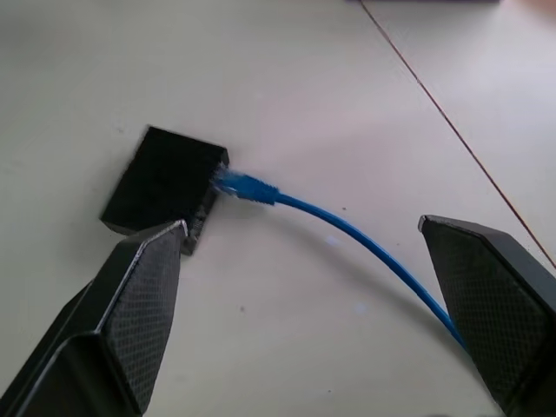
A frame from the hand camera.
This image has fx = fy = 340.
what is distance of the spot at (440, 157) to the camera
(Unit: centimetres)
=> ~20.6 centimetres
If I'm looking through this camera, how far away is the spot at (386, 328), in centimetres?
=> ~16.5 centimetres
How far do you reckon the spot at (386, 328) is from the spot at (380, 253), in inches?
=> ~1.4 inches
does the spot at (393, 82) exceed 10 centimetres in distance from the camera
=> yes
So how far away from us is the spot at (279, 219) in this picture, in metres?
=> ~0.184 metres
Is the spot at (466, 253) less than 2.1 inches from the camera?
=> no
